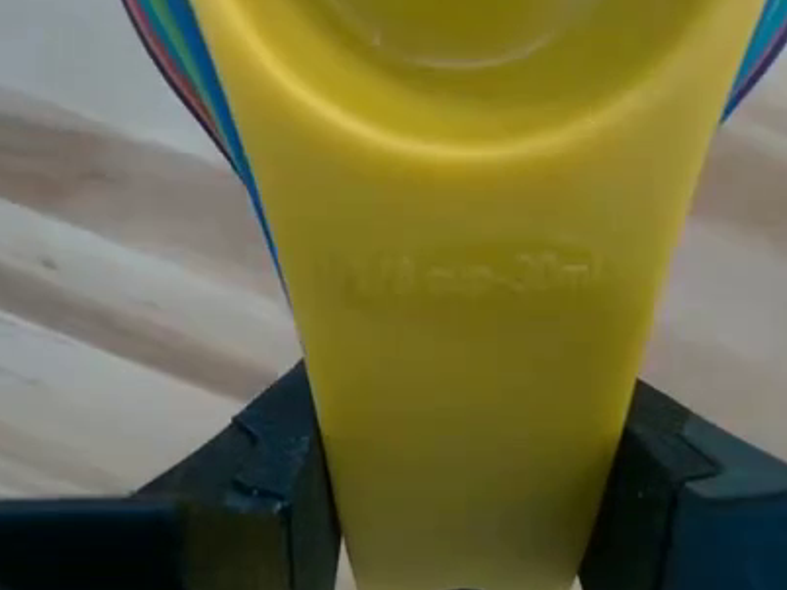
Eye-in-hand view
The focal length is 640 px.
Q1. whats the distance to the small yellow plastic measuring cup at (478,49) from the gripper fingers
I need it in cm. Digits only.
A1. 6.0

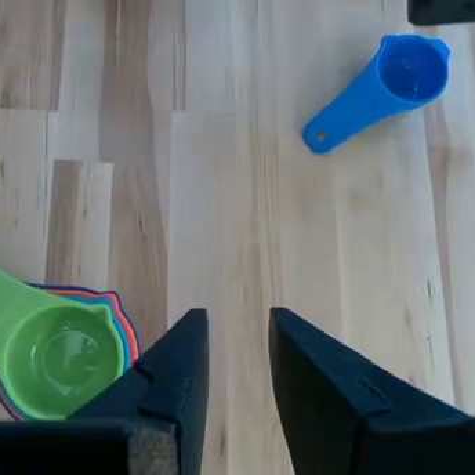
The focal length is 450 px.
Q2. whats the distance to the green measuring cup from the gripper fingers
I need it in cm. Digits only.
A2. 18.4

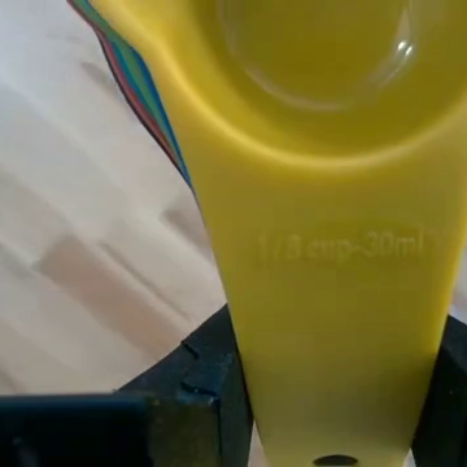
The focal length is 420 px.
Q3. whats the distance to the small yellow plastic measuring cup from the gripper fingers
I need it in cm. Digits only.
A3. 6.1

